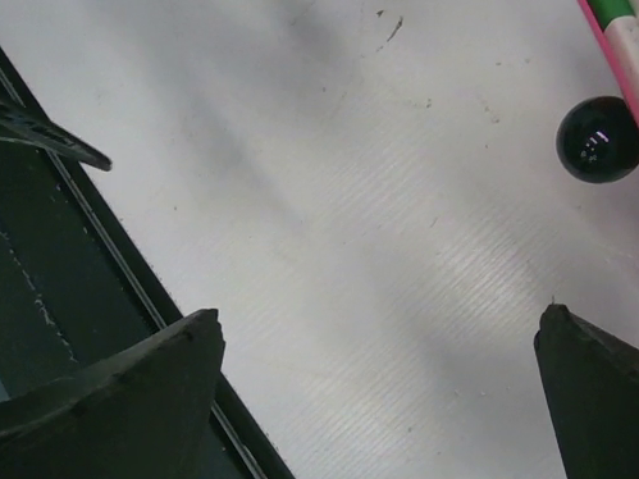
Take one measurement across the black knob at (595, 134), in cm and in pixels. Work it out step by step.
Physical size ≈ 3.0 cm
Edge pixels: (580, 104), (618, 180)
Apparent size = √((618 - 580)² + (180 - 104)²) = 85 px
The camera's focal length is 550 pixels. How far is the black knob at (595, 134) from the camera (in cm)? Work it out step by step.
Distance = focal length · physical size / apparent size = 550 · 3.0 / 85 = 19.4 cm
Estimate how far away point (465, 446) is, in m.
0.312
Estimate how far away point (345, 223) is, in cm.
34.7
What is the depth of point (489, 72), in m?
0.330
